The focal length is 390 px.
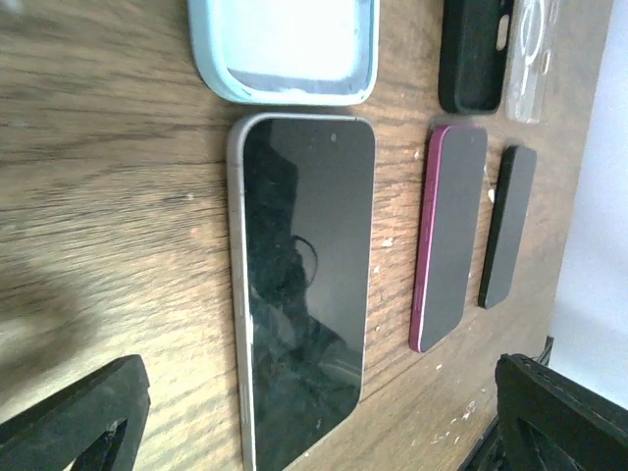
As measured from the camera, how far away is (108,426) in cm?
7.9

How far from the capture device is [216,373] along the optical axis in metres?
0.14

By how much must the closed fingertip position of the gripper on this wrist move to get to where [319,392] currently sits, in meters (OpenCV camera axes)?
(0.000, 0.035, 0.079)

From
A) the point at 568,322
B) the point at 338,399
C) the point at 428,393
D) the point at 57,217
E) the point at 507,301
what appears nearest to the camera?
the point at 57,217

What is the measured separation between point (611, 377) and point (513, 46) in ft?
2.17

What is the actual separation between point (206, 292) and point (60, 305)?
0.04 metres

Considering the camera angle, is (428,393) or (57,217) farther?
(428,393)

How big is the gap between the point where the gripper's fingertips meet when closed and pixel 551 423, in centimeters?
4.9

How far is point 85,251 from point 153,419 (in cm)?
6.0

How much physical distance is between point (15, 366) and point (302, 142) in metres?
0.10

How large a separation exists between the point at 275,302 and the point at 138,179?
64mm

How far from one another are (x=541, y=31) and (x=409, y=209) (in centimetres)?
24.6

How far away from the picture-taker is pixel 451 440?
36.7 cm

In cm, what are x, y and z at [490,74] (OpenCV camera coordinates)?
(11.8, -11.3, 26.0)

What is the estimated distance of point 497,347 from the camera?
428 mm

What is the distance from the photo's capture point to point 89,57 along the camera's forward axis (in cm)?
9.1

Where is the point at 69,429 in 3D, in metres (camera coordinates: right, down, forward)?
(-0.044, 0.033, 0.067)

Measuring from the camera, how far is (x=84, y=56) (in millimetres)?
90

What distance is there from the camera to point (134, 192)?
105mm

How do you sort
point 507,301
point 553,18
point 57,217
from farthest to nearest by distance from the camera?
point 507,301
point 553,18
point 57,217

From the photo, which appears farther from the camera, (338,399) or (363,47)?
(338,399)

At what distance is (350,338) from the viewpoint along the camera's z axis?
7.26 inches

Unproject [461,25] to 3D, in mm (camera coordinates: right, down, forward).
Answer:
(79, -118, 210)

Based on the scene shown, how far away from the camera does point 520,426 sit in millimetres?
83

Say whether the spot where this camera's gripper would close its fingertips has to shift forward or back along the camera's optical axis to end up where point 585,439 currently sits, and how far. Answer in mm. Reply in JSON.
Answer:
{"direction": "back", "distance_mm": 32}

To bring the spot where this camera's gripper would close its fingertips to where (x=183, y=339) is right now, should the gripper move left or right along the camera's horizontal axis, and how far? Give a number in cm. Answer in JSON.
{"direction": "left", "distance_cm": 4.4}

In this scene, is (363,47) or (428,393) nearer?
(363,47)
